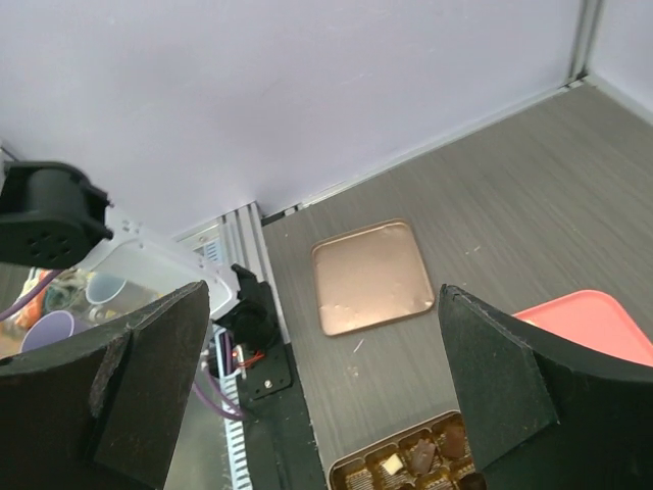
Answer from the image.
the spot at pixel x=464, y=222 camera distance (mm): 671
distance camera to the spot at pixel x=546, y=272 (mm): 580
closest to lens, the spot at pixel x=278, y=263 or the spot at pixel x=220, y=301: spot at pixel x=220, y=301
